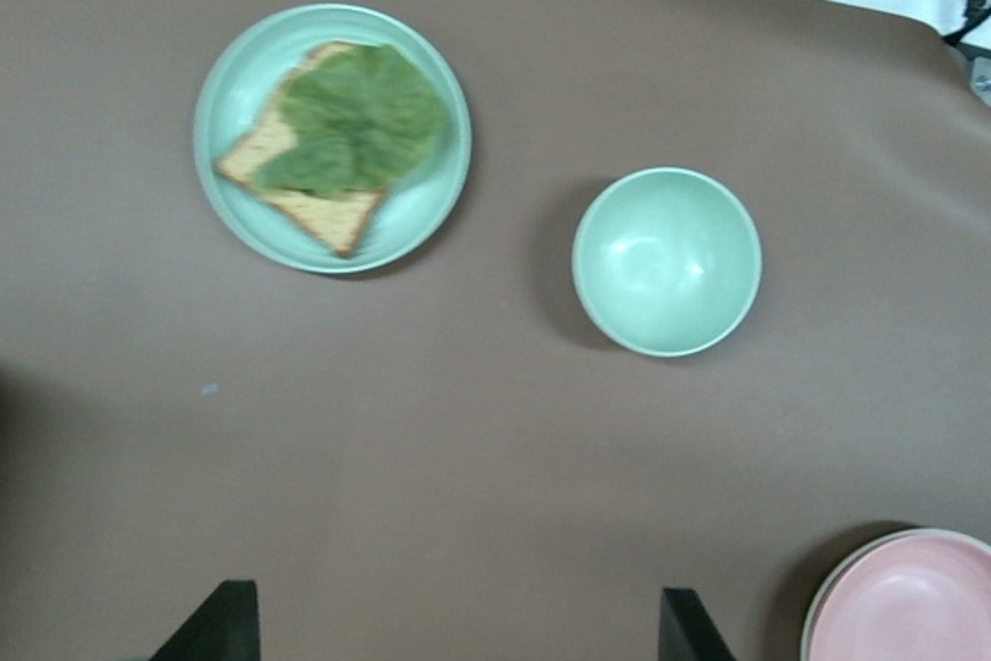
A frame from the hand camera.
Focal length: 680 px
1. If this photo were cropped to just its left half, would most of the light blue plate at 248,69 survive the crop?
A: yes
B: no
A: yes
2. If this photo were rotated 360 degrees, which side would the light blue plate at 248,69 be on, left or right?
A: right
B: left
B: left
